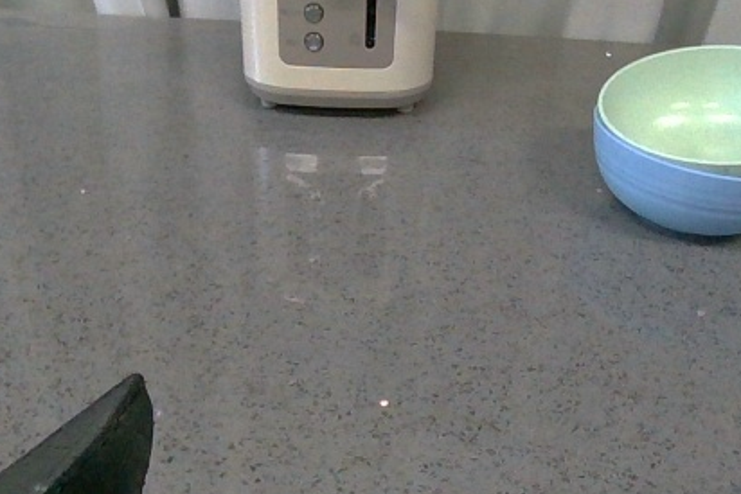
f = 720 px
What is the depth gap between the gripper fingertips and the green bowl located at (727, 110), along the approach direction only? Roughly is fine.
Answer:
Approx. 367mm.
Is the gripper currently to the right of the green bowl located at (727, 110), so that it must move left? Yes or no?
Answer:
No.
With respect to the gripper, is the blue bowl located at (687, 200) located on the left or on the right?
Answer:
Right.
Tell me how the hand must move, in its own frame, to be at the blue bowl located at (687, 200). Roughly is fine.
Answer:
158mm to the right, 99mm down, 269mm forward.
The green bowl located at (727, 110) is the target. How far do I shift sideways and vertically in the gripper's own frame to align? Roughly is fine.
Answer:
218mm to the right, 82mm down.
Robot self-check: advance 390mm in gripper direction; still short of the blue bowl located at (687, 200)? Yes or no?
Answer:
No.
